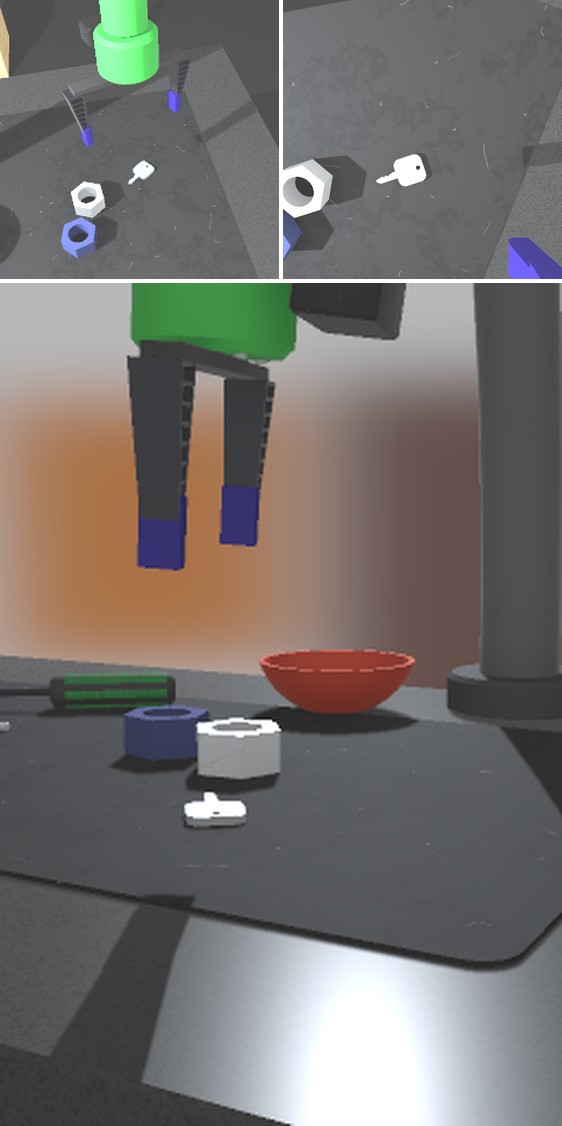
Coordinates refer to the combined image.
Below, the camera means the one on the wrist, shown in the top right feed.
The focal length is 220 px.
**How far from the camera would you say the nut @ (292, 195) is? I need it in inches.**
~7.1 in

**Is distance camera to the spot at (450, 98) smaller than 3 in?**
no

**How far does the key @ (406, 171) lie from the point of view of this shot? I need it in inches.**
~7.5 in

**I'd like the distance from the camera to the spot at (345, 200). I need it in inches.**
~7.6 in

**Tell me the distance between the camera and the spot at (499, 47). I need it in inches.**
~7.3 in

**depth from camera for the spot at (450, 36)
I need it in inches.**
~7.1 in

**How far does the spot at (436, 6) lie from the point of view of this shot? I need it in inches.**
~7.0 in

